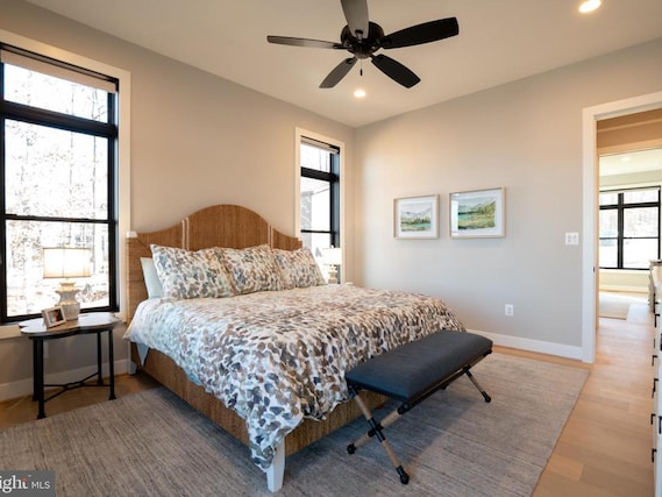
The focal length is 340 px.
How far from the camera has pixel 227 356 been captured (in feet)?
5.59

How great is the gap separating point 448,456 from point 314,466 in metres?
0.70

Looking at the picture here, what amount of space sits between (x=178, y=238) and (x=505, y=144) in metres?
3.52

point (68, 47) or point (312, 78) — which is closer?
point (68, 47)

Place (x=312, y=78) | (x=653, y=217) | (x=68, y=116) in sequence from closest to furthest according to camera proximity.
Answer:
(x=68, y=116), (x=312, y=78), (x=653, y=217)

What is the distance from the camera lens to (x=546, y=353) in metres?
3.36

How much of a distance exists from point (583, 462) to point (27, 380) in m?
3.62

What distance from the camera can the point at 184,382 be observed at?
224 centimetres

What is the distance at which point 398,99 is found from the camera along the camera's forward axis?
405 cm

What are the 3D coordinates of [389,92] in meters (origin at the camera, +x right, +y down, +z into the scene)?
(0.67, -1.79, 3.85)

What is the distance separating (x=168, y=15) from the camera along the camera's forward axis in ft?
8.76

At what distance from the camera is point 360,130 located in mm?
5046

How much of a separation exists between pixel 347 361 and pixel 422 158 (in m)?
3.24

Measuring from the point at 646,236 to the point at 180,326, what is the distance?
32.4 feet

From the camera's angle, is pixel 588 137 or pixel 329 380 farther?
pixel 588 137

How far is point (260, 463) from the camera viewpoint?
4.94ft

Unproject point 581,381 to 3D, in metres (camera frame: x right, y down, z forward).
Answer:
(2.05, 1.08, 2.67)

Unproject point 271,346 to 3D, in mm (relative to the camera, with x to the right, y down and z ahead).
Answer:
(-277, 462, 1616)

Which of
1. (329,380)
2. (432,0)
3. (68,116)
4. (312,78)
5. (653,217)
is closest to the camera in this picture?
(329,380)

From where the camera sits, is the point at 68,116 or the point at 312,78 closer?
the point at 68,116

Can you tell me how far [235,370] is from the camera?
163 cm

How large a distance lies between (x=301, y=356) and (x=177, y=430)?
104cm

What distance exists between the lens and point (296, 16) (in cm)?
262
